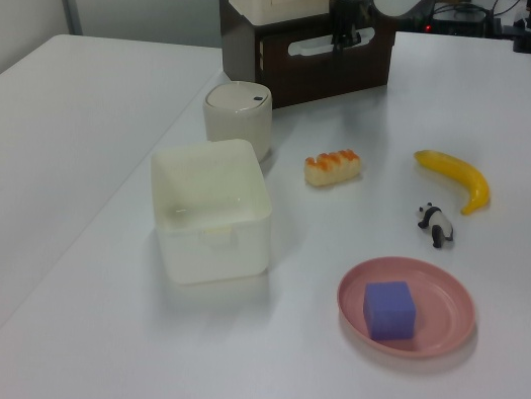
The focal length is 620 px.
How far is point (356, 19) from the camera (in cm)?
124.0
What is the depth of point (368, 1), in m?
1.21
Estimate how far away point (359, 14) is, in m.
1.23
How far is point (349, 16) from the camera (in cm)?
123.2
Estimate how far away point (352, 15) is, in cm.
122.8
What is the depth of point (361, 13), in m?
1.23
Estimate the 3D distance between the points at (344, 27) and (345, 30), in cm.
0.7
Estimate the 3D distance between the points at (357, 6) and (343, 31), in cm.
8.7
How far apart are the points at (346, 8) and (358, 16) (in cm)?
3.4
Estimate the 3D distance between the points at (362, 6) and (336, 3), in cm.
5.3
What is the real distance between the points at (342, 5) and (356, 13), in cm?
3.4
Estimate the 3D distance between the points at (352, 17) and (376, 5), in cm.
16.6
